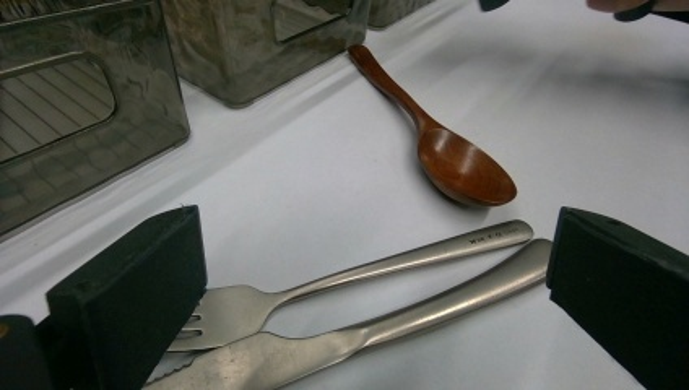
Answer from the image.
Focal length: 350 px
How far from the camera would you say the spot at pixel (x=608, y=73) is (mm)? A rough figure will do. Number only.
314
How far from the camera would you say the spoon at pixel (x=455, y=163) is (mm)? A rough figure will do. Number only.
188
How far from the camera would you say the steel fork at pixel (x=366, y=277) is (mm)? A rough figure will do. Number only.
151
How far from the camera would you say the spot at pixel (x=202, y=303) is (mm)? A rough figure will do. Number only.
136
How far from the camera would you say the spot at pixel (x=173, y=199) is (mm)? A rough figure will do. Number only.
173
